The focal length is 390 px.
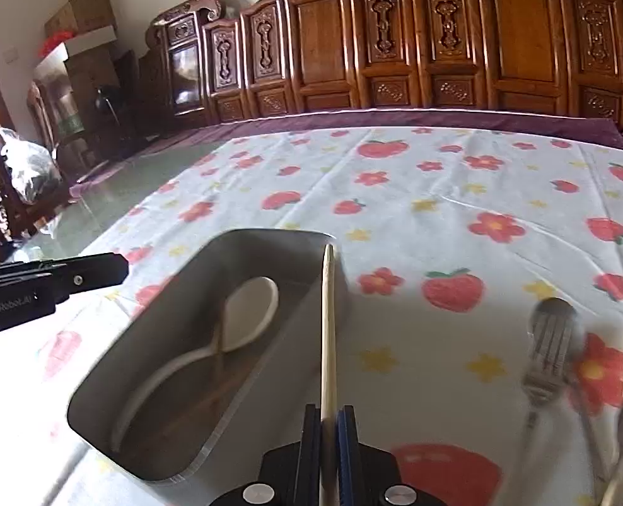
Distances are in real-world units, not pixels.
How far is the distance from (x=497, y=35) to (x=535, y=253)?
1048 millimetres

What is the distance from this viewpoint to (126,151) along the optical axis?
5.516ft

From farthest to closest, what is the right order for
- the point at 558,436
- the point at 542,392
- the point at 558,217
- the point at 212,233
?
the point at 212,233, the point at 558,217, the point at 542,392, the point at 558,436

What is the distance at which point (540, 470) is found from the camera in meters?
0.15

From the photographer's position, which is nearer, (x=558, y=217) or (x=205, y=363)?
(x=205, y=363)

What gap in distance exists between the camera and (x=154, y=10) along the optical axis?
1.58 metres

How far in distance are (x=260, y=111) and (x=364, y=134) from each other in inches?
39.02

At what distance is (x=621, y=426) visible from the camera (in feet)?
0.47

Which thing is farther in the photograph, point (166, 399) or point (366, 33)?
point (366, 33)

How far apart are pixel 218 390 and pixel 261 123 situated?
129.3cm

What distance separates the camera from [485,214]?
36.8 centimetres

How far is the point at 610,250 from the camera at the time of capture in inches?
11.21

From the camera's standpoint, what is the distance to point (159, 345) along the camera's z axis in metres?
0.27

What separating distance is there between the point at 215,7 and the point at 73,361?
1.62 metres

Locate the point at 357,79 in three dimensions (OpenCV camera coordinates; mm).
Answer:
(152, -623, 1278)

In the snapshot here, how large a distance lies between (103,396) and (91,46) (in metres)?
2.04

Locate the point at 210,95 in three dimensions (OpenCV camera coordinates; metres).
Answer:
(-0.451, -0.721, 1.613)

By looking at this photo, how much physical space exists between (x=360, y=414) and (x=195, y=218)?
14.86 inches

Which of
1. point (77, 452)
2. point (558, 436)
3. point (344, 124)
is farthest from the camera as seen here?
point (344, 124)

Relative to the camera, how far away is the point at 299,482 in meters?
0.08

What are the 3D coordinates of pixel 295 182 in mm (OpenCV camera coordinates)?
(-22, -98, 531)

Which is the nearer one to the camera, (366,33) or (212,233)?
(212,233)

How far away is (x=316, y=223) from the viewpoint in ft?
1.37
